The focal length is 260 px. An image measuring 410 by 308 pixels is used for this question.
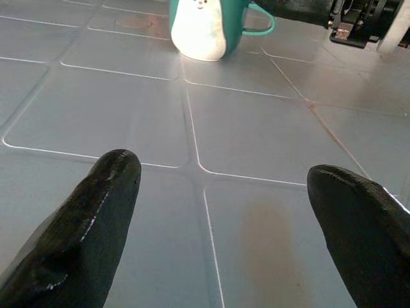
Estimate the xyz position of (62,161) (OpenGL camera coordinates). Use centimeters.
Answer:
(-7.8, -0.4, -14.1)

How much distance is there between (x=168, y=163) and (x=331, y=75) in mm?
242

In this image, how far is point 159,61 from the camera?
0.263 m

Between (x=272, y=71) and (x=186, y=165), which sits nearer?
(x=186, y=165)

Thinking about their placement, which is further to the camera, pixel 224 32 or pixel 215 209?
pixel 224 32

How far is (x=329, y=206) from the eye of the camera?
0.284 feet

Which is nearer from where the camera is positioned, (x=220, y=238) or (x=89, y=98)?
(x=220, y=238)

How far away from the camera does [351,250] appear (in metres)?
0.075

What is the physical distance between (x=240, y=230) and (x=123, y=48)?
0.781 feet

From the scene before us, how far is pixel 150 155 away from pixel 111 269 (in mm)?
88

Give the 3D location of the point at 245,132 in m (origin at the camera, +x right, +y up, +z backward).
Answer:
(0.027, 0.016, -0.187)

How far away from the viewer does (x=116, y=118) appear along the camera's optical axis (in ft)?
0.584

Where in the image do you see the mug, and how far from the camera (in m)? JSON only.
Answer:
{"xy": [205, 29], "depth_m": 0.243}

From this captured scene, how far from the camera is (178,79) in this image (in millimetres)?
237

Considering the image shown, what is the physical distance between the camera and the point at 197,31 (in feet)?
0.804

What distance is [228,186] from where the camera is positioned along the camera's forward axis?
0.144 m

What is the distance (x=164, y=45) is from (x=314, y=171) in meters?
0.258

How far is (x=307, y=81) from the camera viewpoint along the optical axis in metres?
0.275
